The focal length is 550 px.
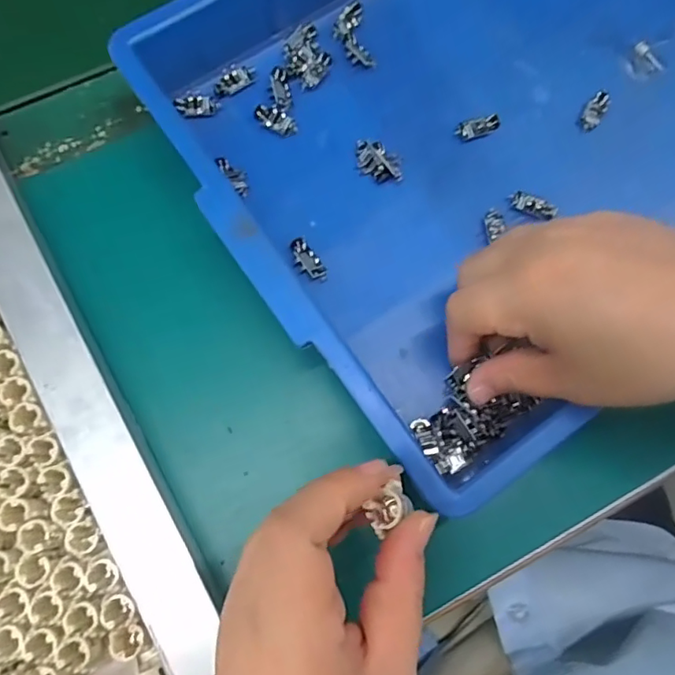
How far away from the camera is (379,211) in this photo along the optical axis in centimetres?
30.4

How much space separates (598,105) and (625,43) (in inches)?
2.21

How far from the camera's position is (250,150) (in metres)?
0.31

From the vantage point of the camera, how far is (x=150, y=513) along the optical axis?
249 mm

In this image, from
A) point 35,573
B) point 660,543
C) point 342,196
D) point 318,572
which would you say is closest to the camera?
point 318,572

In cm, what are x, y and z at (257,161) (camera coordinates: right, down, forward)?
(-4.5, -9.9, 31.2)

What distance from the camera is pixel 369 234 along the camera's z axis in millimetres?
301

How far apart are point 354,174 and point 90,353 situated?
0.552 feet

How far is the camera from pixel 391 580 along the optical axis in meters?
0.18

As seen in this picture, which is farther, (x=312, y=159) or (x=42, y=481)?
(x=312, y=159)

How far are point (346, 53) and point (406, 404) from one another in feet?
0.69

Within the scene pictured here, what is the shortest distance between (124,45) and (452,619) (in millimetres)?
384

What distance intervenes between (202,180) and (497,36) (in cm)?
21.3

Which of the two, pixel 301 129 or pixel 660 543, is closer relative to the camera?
pixel 301 129

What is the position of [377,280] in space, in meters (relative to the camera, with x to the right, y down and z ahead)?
(0.022, -0.030, 0.294)

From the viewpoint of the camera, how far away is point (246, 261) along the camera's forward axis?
0.820 feet

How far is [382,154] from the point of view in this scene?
1.010 ft

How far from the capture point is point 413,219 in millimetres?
301

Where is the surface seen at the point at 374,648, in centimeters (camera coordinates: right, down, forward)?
(1.2, 9.9, 17.1)

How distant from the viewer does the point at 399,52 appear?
331 mm

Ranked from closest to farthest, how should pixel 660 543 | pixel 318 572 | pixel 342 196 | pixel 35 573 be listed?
pixel 318 572 → pixel 35 573 → pixel 342 196 → pixel 660 543

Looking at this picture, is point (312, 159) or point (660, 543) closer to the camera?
point (312, 159)

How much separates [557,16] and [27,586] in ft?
1.40
